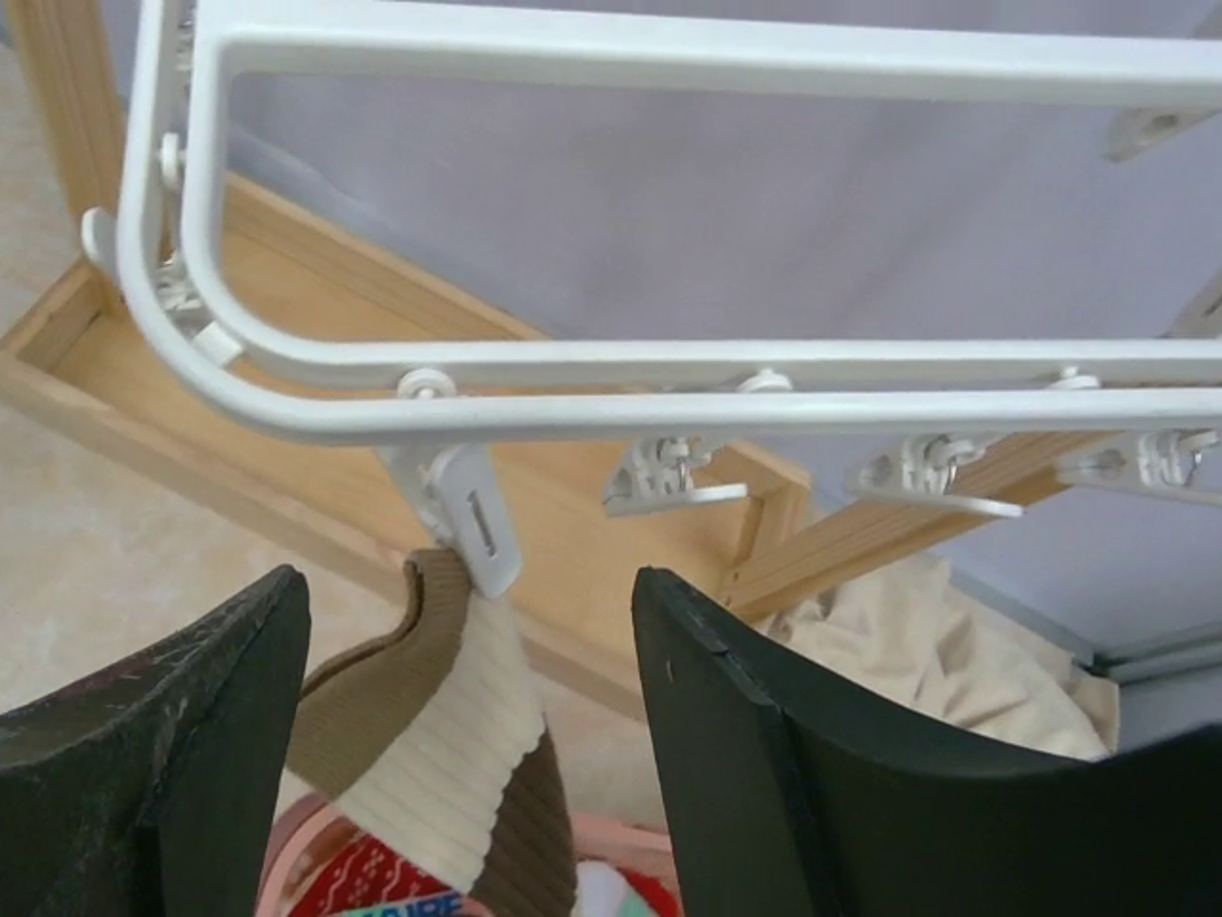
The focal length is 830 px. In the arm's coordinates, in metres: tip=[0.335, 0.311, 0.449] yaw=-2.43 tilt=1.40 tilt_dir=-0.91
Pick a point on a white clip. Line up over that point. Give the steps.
White clip: pixel (1144, 463)
Where the gripper would land: (400, 679)
Gap right in the picture: about 0.184 m
Gap up in the picture: about 0.051 m
Picture right, in the arm's axes = (cos(yaw), sin(yaw)) = (cos(-2.43), sin(-2.43)) = (-0.757, -0.653)
Picture up, in the arm's axes = (-sin(yaw), cos(yaw)) = (0.653, -0.757)
Move = gap right * picture right + gap up * picture up = 0.184 * (-0.757, -0.653) + 0.051 * (0.653, -0.757) = (-0.106, -0.159) m
Goal = tip + move = (0.335, 0.311) + (-0.106, -0.159) = (0.229, 0.152) m
Distance to move = sqrt((-0.106)^2 + (-0.159)^2) = 0.191 m
Lined up before the move (within 0.02 m)? 0.191 >= 0.02, so no
